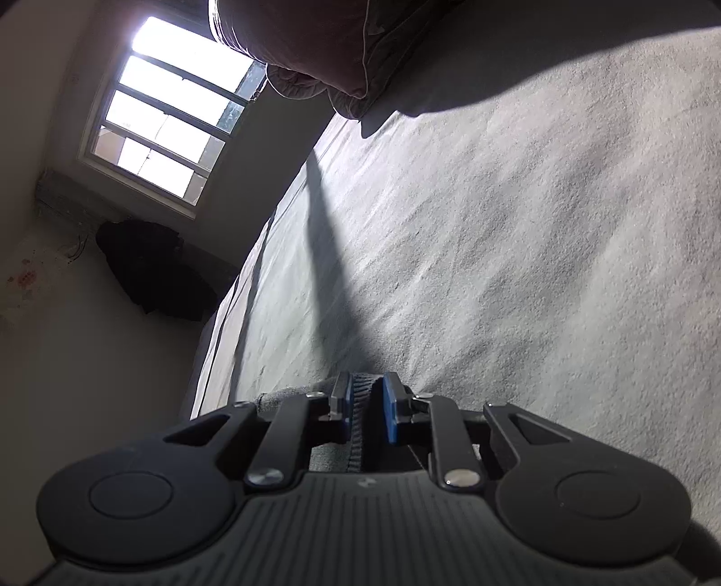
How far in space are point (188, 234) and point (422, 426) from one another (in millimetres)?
2771

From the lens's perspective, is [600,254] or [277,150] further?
[277,150]

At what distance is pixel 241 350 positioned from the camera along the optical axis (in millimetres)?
577

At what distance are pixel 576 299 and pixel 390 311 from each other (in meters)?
0.12

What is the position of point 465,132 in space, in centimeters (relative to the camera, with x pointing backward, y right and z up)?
(-20.1, 6.9, 11.4)

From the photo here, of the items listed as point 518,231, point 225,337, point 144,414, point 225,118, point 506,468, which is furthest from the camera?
point 225,118

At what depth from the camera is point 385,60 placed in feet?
1.60

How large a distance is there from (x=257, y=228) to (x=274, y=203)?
24.2cm

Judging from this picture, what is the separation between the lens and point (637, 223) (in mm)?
80

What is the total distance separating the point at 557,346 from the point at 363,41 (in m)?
0.51

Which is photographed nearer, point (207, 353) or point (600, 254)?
point (600, 254)

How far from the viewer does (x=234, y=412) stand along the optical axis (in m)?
0.08

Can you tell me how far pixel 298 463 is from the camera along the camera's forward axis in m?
0.06

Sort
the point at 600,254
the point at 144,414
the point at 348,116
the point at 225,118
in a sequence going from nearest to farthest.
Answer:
the point at 600,254 < the point at 348,116 < the point at 144,414 < the point at 225,118

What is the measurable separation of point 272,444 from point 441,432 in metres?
0.04

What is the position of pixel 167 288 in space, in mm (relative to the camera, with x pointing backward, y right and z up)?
(-2134, -1436, 80)

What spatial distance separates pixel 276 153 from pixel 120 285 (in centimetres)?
160.8

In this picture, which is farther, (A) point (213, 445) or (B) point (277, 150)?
(B) point (277, 150)

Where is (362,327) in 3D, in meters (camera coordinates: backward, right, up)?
(-0.214, -0.001, -0.018)

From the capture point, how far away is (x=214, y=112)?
6.591 feet

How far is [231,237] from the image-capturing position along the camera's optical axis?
8.072 feet

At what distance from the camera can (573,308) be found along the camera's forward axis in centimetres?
9.5

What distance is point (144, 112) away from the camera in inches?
74.42
